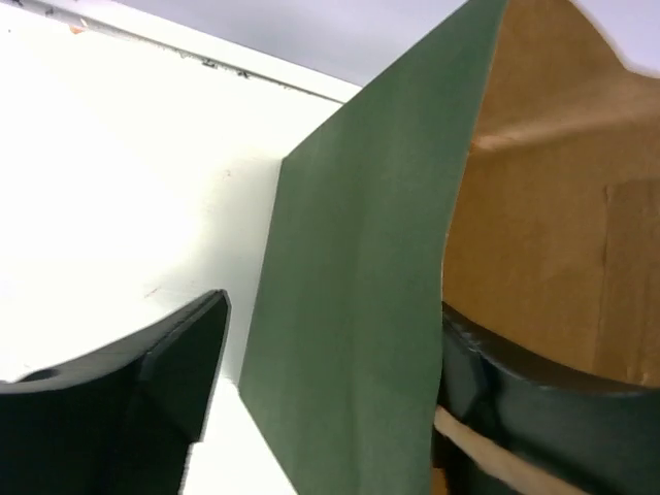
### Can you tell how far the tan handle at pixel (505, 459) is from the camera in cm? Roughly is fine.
7 centimetres, roughly.

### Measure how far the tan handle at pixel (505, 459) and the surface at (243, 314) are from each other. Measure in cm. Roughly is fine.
About 30 centimetres, straight-line.

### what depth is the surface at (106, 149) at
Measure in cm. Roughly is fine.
Maybe 31 centimetres.

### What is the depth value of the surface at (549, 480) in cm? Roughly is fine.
Looks like 6 centimetres.

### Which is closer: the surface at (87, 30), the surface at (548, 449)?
That would be the surface at (548, 449).

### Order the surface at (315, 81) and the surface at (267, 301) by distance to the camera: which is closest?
That would be the surface at (267, 301).

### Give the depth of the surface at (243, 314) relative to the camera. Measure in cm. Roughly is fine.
35 centimetres, roughly.

